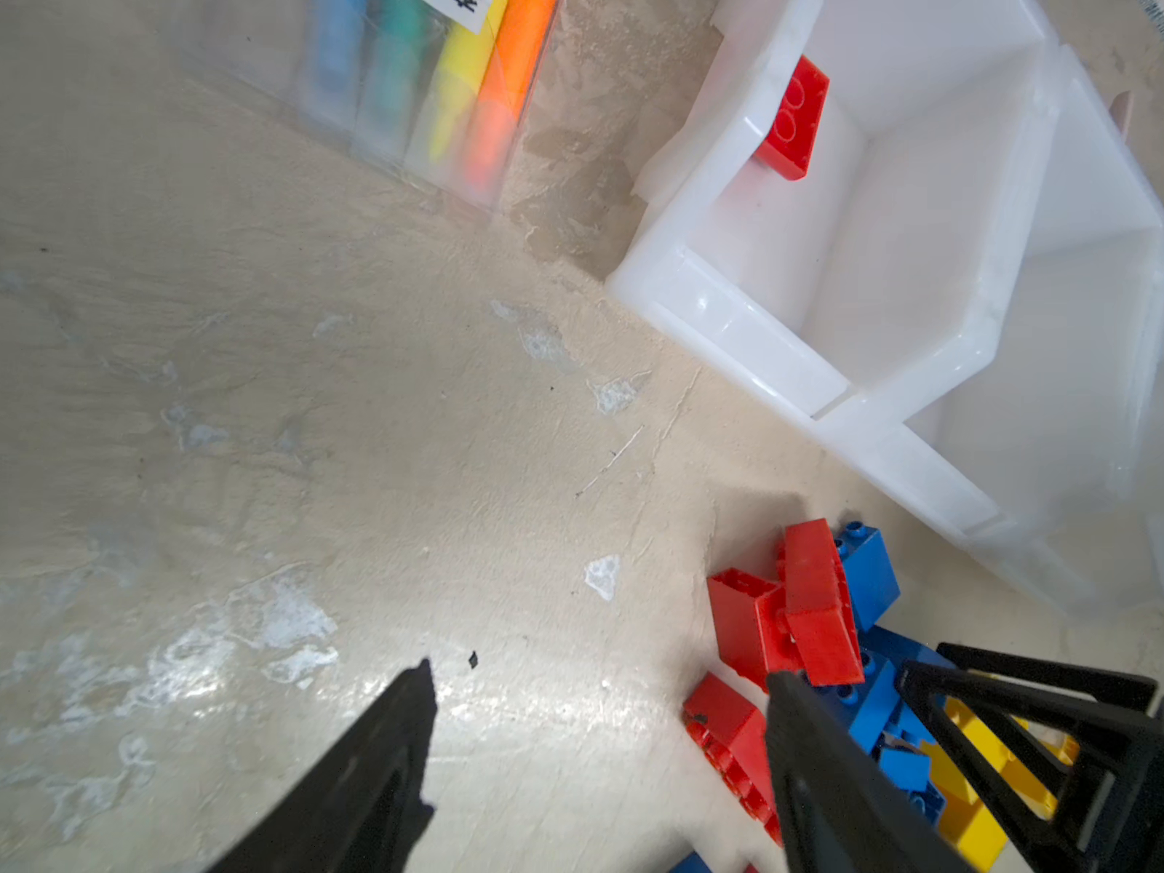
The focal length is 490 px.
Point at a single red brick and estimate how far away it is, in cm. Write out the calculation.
Position in the image: (793, 121)
Opposite edges: (776, 171), (824, 73)
Size in the image = √((824 - 776)² + (171 - 73)²) = 109 px
True size ≈ 5.1 cm
Distance = focal length × true size / size in the image = 490 × 5.1 / 109 = 22.9 cm
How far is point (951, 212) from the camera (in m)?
0.200
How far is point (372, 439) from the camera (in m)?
0.167
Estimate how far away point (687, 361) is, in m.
0.220
